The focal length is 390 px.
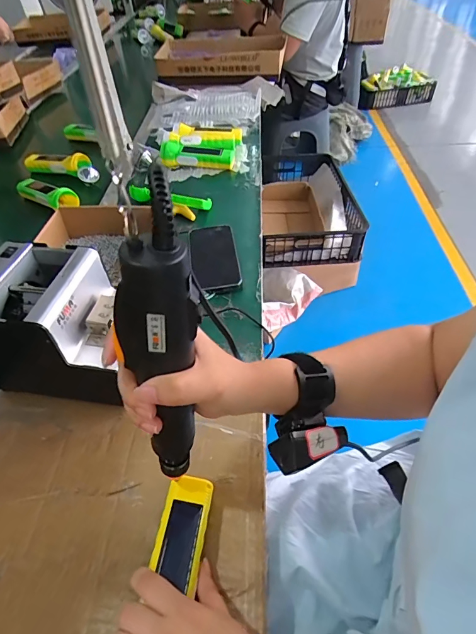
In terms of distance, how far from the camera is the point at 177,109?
110.7 centimetres

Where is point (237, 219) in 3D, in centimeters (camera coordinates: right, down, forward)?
(-0.2, -18.7, 74.1)

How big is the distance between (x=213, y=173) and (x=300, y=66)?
0.931m

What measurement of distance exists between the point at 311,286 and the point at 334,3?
927mm

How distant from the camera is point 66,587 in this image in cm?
34.5

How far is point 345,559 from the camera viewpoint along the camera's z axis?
15.33 inches

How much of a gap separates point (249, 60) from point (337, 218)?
0.570m

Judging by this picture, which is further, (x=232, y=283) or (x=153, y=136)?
(x=153, y=136)

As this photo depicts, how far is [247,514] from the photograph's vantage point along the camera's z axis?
0.379 meters

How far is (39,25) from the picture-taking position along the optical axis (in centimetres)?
173.0

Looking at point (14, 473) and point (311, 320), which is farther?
point (311, 320)

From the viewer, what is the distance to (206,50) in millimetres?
1343

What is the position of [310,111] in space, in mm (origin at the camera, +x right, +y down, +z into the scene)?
(308, -871, 1634)

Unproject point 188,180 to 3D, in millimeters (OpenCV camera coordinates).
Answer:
(-107, -296, 837)

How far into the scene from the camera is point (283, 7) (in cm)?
149.1

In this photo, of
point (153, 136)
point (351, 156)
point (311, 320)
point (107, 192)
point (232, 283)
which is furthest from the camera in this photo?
point (351, 156)

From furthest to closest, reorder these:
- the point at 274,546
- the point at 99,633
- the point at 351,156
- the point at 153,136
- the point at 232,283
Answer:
the point at 351,156, the point at 153,136, the point at 232,283, the point at 274,546, the point at 99,633

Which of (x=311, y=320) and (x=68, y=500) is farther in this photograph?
(x=311, y=320)

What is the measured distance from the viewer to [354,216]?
52.82 inches

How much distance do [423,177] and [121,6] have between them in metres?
1.908

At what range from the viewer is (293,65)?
4.816 ft

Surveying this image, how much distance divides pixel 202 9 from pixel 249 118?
1076 millimetres

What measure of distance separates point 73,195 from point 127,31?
1973mm
